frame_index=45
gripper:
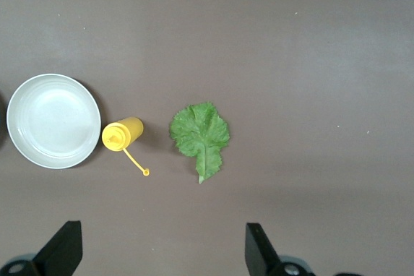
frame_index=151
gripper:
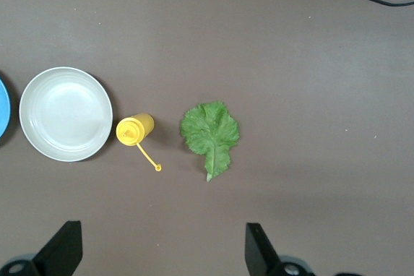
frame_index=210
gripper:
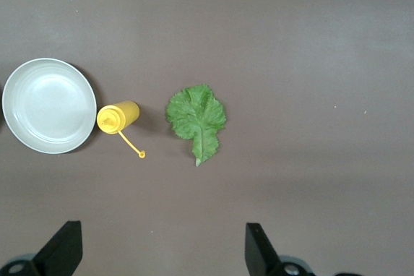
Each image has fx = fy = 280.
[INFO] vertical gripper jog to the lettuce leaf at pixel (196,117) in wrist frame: 1.3 in up.
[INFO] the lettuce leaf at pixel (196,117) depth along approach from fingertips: 16.6 in.
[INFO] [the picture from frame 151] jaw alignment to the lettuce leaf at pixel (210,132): 2.7 in right; 0.0 in up.
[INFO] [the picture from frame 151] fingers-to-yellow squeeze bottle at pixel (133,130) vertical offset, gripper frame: 0.9 in up.
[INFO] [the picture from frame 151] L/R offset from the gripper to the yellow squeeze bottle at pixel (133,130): 2.7 in left.
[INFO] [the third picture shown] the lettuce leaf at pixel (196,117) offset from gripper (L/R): 1.6 in right.
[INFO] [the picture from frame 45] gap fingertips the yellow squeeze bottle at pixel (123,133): 11.9 in.
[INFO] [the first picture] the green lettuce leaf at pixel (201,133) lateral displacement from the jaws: 1.9 in right.
